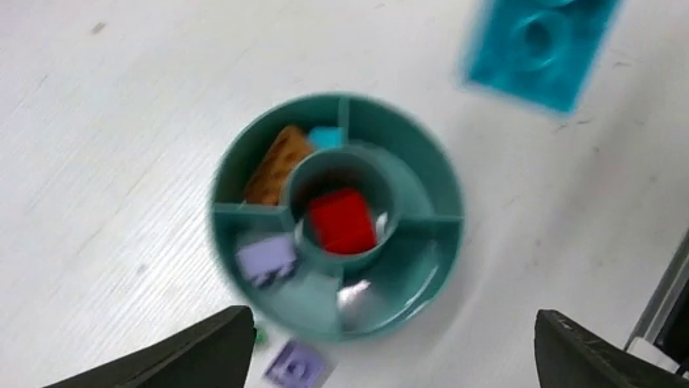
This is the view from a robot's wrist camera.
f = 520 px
- The brown brick at (278, 164) on the left side of the tool?
- Yes
- Is the blue brick at (548, 20) less than 39 mm away from the gripper tips or not?
- No
- What's the lateral misalignment of the purple brick at (269, 258) relative to the jaws, in millimetres? Reply in plain English.
- That's 83 mm left.
- How much lateral travel brings the tool tip in line with the red brick at (342, 219), in millimetres? Reply in plain English.
- 36 mm left.
- How far past the fingertips, in the pointing direction, is the red brick at (342, 219), in millimetres? Reply in plain English.
- 136 mm.
